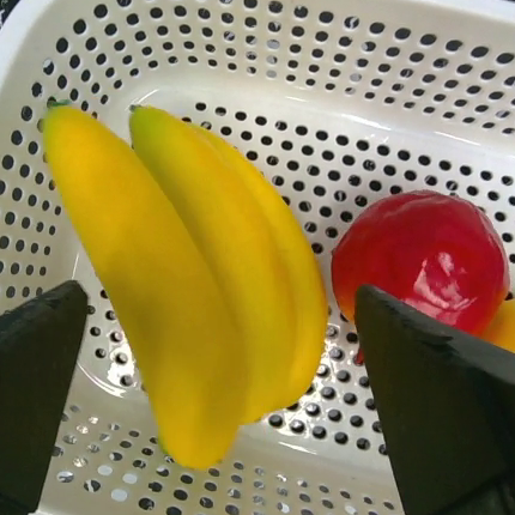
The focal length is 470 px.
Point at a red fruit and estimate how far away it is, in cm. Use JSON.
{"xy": [425, 246], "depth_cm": 18.8}
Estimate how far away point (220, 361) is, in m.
0.17
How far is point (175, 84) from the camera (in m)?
0.27
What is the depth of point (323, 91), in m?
0.26
